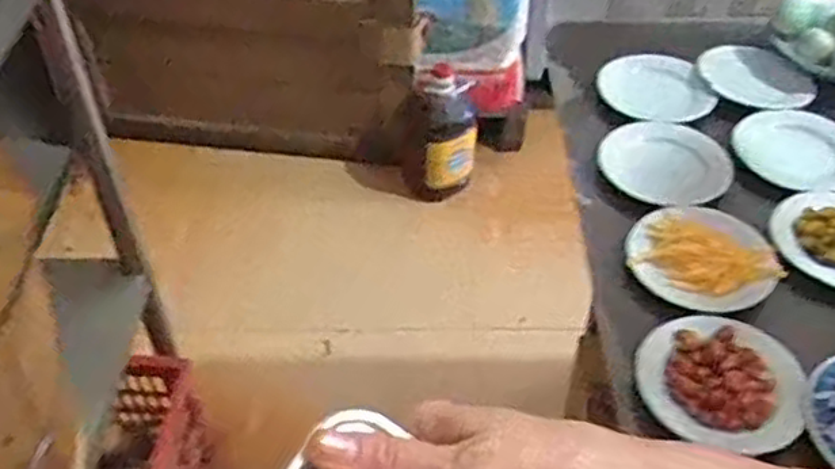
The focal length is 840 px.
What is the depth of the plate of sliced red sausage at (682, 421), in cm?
66.0
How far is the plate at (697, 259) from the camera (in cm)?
76.6
